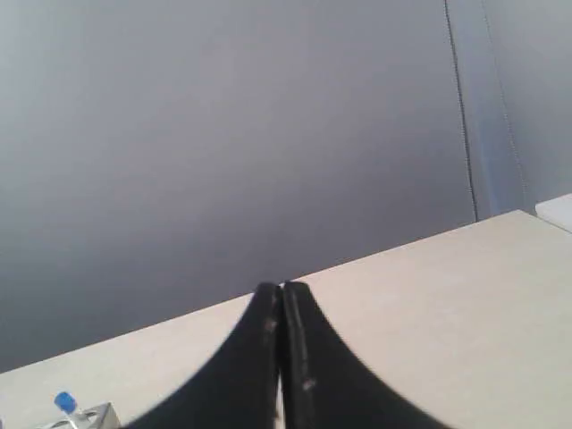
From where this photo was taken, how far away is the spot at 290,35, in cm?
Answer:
78.1 centimeters
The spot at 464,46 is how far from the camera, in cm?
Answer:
82.0 centimeters
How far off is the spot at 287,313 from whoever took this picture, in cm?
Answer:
9.7 centimeters
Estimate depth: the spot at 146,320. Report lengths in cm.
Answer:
87.6 centimeters
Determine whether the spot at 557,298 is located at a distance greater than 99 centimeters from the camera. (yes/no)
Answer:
no
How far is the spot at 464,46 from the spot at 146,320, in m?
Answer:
0.802 meters
